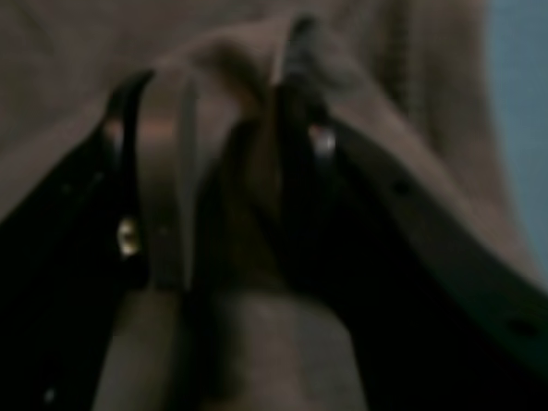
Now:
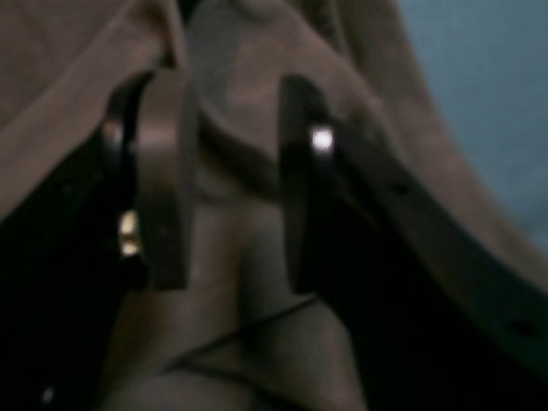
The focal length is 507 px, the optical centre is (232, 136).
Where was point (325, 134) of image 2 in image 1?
on the gripper
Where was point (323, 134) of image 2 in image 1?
on the gripper
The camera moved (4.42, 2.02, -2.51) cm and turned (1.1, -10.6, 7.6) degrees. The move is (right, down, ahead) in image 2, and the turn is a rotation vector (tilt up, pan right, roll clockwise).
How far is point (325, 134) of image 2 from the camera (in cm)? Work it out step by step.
In image 1: it moves with the camera, so can't triangulate
Depth by eye ~ 9.2 cm
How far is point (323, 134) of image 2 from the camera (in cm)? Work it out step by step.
In image 1: it moves with the camera, so can't triangulate
Depth by eye ~ 9.2 cm
